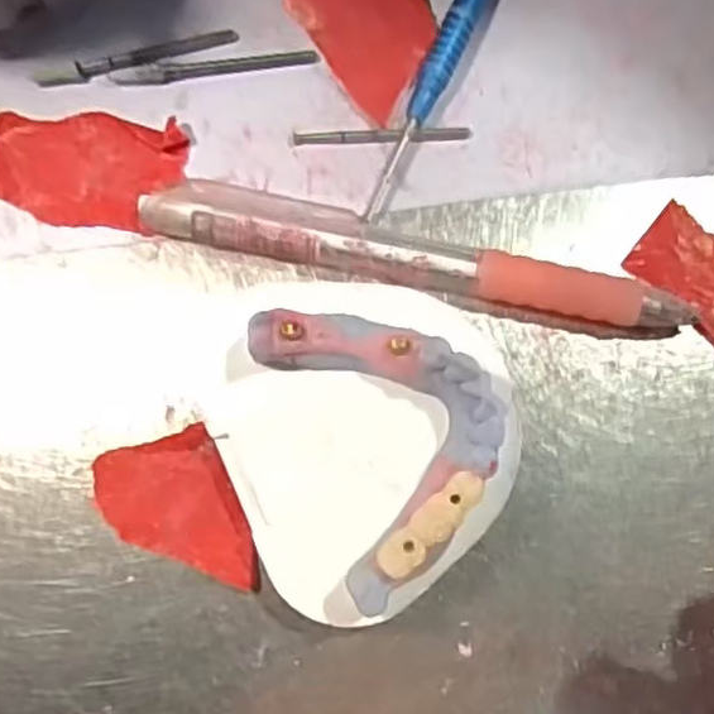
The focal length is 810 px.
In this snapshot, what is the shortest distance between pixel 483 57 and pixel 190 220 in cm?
8.5

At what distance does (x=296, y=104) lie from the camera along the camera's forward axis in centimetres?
21.6

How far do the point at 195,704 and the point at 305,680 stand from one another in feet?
0.088

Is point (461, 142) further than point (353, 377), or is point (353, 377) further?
point (461, 142)

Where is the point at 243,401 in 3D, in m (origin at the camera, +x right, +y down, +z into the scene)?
(-0.025, 0.011, 0.190)

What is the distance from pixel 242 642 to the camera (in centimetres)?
19.5

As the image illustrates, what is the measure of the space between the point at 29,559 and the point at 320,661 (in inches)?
2.86

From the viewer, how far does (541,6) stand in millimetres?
216

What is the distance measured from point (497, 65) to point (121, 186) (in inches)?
3.85

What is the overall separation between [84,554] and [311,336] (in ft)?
0.253

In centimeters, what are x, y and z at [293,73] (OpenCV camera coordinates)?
(-1.3, -6.8, 21.7)

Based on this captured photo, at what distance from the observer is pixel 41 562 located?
199 millimetres

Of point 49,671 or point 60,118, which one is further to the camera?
point 60,118

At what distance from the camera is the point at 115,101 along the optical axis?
0.711 feet

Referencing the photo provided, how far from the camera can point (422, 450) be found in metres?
0.187

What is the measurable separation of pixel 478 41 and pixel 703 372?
10.2cm

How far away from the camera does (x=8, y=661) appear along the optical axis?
0.195m

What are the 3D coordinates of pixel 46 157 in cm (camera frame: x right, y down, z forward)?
(-7.1, -4.5, 21.5)

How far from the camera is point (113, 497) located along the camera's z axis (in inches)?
7.89

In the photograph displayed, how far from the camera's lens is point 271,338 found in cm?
18.0
